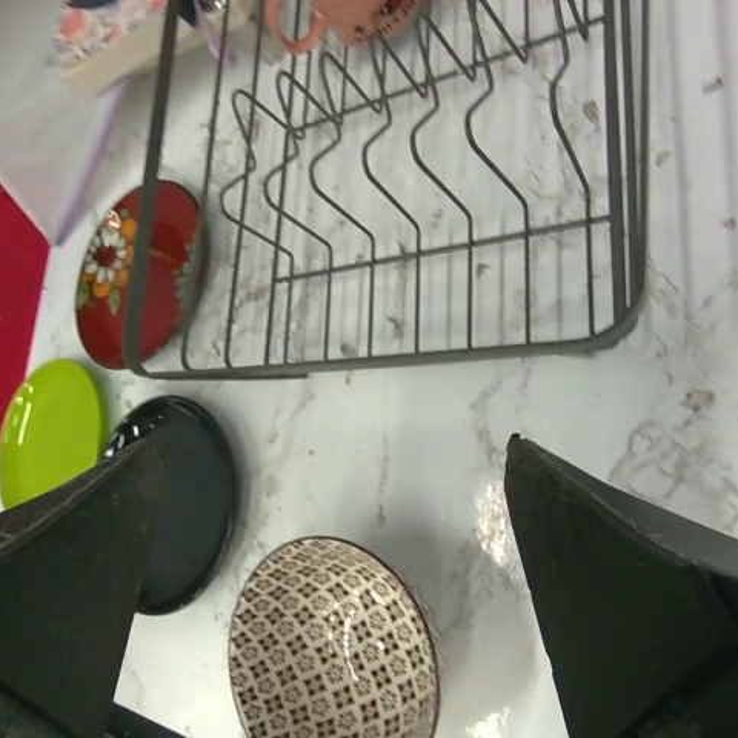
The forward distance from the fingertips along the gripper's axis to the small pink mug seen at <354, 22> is 31.9 cm.
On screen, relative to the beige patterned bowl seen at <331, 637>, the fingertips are higher.
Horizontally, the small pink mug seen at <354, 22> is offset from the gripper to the right.
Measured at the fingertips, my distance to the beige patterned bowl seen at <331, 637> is 15.3 cm.
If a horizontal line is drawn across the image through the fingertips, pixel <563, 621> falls below it.
